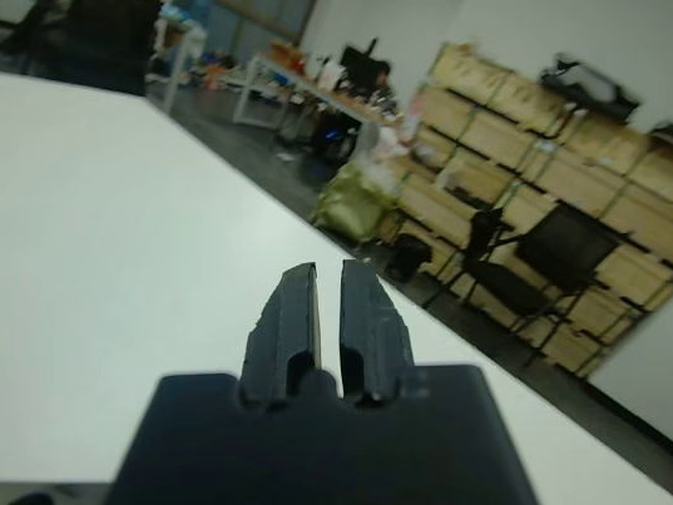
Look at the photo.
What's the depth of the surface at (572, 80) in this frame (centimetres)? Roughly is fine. The camera is 235 cm from the surface at (572, 80).
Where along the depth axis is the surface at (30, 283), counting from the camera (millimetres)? It's 301 mm away.
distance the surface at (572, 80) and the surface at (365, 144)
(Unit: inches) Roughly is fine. I get 51 in.
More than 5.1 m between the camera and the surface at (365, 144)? No
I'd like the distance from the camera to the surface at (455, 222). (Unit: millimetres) It's about 2674 mm away.
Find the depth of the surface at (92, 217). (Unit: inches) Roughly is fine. The surface at (92, 217) sits about 16 in away.
